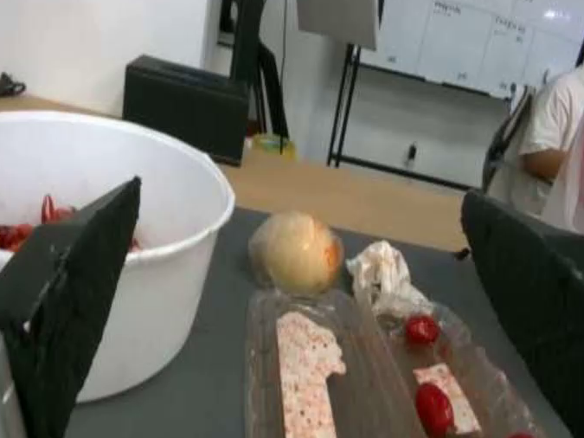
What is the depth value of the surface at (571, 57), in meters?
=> 3.053 meters
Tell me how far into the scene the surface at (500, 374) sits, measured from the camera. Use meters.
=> 0.340 meters
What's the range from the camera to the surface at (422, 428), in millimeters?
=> 300 millimeters
